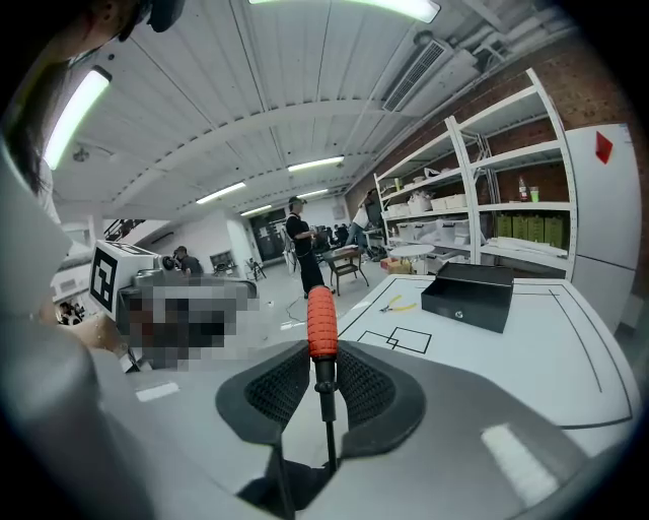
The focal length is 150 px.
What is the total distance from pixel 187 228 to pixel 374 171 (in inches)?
265.44

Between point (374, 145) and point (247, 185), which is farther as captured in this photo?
point (247, 185)

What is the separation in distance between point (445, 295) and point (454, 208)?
1668 millimetres

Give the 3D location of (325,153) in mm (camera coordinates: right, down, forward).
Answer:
(25, -2784, 3379)

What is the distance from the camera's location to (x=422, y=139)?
6.689 feet

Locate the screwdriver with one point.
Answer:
(321, 322)

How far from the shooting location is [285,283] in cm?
387.6

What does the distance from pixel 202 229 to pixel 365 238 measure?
5.689 meters

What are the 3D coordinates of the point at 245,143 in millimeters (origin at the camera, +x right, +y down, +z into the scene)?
(-1394, -2151, 2145)

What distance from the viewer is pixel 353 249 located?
8.353 feet

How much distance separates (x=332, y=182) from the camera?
5.574 m

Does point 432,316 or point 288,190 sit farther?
point 288,190

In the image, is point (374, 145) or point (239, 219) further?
point (239, 219)

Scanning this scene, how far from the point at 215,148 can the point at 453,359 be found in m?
3.493

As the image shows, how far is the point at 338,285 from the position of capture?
2.563 metres

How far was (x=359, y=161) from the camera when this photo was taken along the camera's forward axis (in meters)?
4.305

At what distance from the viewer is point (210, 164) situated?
7.470ft

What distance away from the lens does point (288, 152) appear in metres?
2.931
